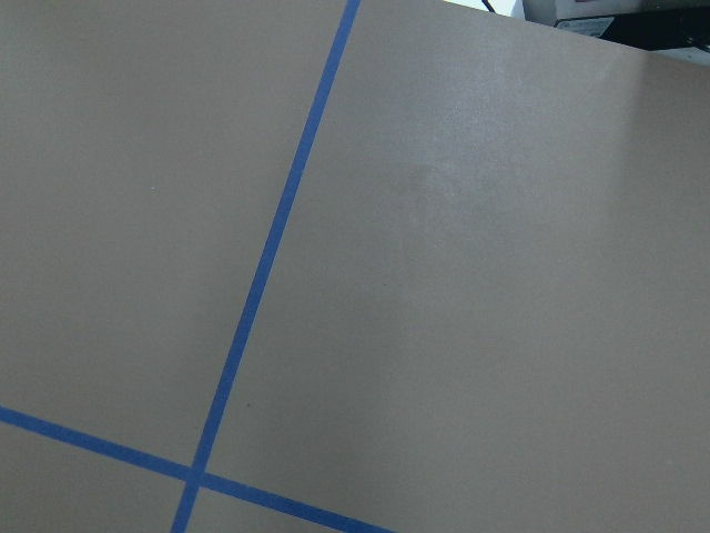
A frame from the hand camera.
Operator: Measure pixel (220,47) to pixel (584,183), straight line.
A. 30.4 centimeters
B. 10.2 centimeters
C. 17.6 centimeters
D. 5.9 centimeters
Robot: A
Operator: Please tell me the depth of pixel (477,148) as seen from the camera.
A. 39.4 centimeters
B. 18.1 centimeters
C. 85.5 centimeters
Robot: A
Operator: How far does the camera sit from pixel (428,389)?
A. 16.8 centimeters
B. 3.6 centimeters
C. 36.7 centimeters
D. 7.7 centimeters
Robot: C
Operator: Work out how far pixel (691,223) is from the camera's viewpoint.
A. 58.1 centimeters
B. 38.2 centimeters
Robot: B
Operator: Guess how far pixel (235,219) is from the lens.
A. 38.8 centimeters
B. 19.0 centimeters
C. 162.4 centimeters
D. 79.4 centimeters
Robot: A
